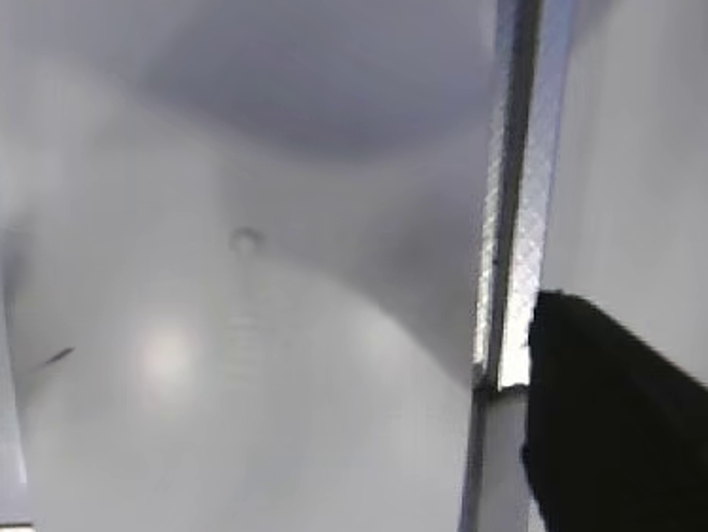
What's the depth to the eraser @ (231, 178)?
11.7 centimeters
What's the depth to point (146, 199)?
11.7 centimeters
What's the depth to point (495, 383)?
16.7 centimeters
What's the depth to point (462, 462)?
14.2 centimeters
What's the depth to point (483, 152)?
12.2 centimeters
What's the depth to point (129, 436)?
13.1 centimeters
